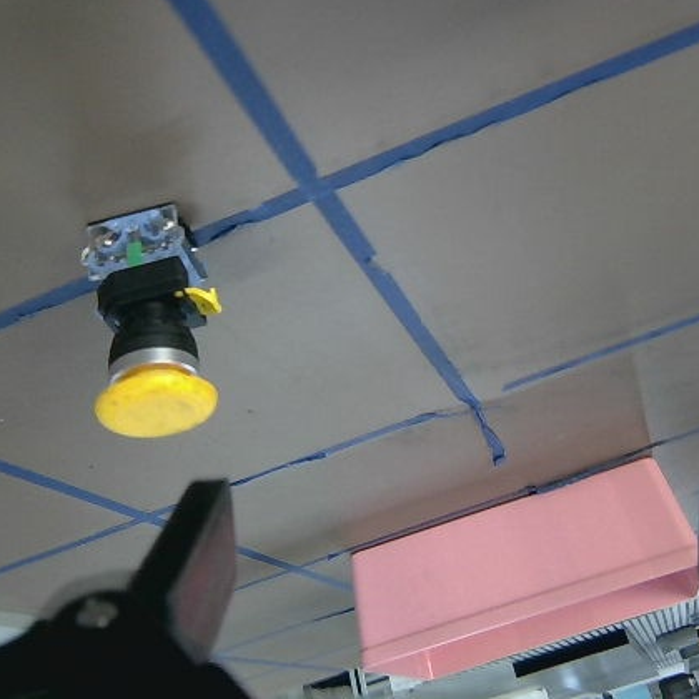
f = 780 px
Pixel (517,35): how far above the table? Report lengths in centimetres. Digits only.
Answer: 0.0
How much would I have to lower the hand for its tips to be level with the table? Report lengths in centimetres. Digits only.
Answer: 14.8
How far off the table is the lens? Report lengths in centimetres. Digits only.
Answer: 19.7
